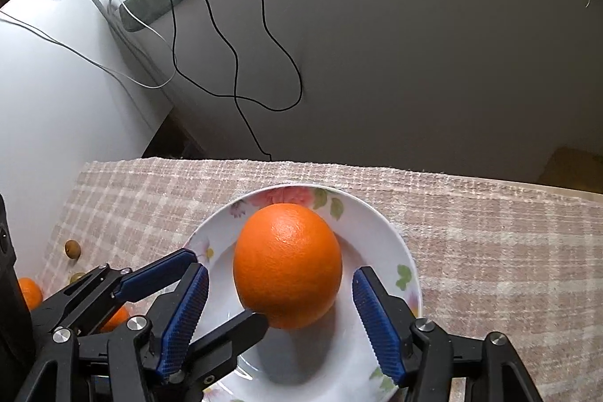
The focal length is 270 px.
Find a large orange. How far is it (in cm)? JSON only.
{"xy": [288, 264], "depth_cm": 13.2}
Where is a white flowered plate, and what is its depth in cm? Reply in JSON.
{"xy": [374, 230], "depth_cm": 16.4}
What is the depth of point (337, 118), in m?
0.556
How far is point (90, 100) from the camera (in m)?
0.460
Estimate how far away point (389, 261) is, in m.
0.153
